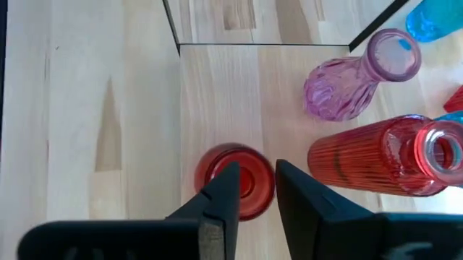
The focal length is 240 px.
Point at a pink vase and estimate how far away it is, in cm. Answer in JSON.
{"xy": [343, 81], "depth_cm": 19.3}
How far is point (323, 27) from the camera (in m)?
0.329
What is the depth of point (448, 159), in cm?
12.9
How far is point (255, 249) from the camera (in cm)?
23.3
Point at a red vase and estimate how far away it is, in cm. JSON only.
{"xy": [394, 156], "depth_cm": 14.3}
